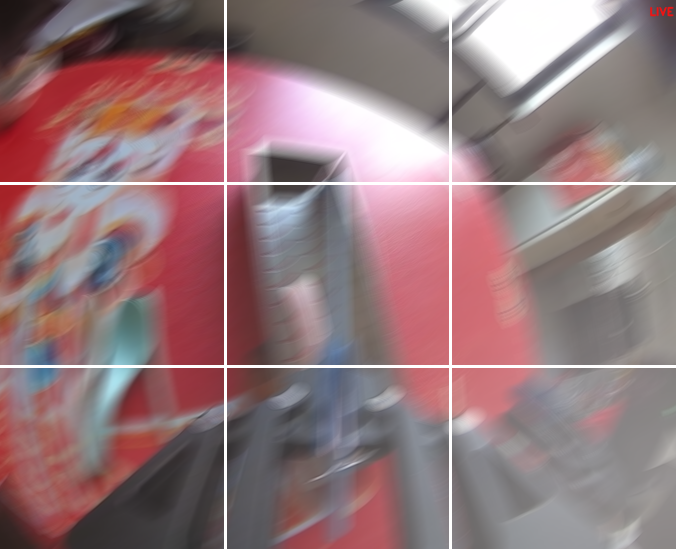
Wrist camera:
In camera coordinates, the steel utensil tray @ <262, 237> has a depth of 7.2 inches.
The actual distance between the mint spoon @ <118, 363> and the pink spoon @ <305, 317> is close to 5.9 inches.
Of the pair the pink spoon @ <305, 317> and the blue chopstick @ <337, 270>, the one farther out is the pink spoon.
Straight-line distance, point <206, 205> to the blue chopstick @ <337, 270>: 5.9 inches.
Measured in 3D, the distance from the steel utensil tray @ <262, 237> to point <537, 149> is 79.4 inches.
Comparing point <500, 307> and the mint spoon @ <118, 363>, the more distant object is point <500, 307>.
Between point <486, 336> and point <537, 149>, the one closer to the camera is point <486, 336>.
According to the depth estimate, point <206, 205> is 8.4 inches from the camera.
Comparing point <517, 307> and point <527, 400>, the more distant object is point <517, 307>.
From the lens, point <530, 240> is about 52.7 inches away.
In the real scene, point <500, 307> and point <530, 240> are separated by 55.7 inches, point to point.
